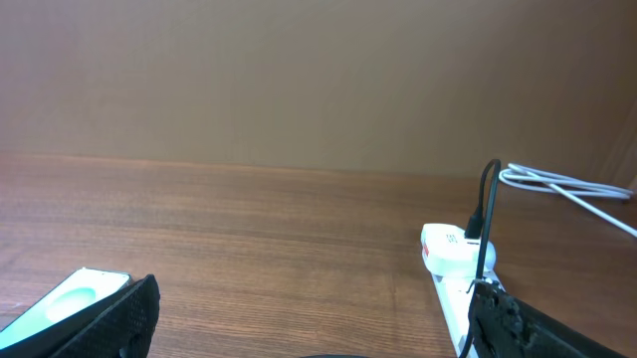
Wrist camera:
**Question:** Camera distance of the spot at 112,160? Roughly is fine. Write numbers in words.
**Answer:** twenty-six inches

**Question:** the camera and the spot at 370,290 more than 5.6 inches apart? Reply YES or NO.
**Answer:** YES

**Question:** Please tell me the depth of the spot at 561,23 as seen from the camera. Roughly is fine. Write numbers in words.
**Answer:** twenty inches

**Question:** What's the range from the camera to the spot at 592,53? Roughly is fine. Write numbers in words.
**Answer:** twenty-one inches

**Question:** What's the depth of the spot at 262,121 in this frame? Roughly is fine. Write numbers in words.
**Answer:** twenty-four inches

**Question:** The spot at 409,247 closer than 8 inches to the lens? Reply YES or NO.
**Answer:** NO

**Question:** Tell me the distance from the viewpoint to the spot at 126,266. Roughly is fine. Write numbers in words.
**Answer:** fifteen inches

